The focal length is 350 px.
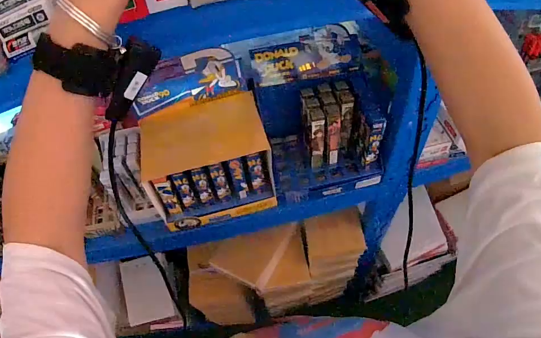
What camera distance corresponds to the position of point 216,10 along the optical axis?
1.050 ft

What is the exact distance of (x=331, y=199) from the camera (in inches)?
26.74

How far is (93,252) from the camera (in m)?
0.67

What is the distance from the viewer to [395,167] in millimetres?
689

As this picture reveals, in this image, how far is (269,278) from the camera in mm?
919

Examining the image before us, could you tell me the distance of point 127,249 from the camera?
677 mm

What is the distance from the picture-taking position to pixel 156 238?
66.6cm
